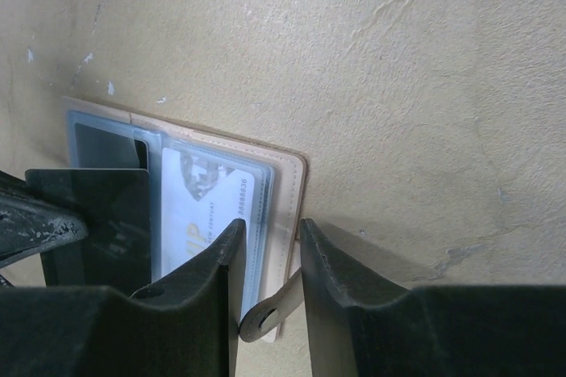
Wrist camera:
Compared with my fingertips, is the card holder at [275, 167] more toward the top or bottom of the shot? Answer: top
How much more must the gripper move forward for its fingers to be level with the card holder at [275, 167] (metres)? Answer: roughly 0.024 metres
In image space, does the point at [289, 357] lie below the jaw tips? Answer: yes
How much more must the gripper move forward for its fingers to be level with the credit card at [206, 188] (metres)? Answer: roughly 0.026 metres
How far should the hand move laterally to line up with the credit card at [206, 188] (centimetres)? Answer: left 3.3 centimetres
